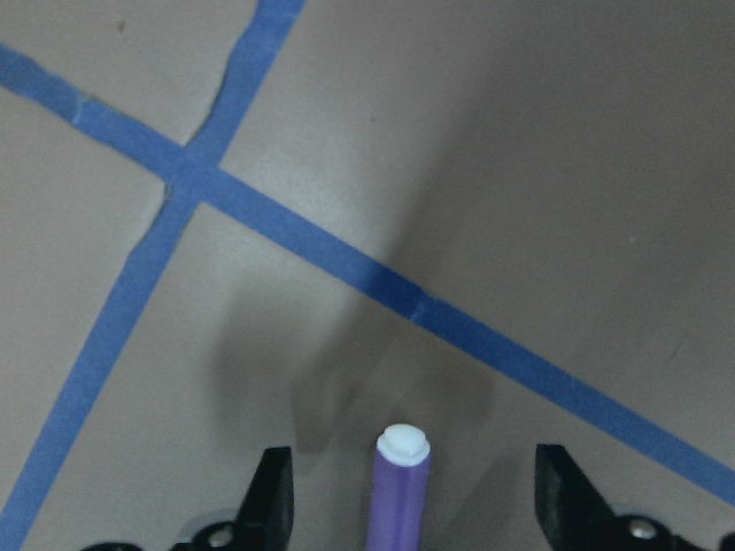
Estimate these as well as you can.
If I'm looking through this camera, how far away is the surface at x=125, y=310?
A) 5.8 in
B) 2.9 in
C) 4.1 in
A
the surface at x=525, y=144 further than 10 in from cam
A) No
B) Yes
A
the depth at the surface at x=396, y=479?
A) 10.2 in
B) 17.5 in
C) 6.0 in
C
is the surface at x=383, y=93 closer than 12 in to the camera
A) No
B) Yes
B
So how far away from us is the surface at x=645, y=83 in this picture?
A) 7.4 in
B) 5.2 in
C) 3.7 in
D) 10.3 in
B
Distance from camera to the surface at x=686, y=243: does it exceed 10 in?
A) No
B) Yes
A
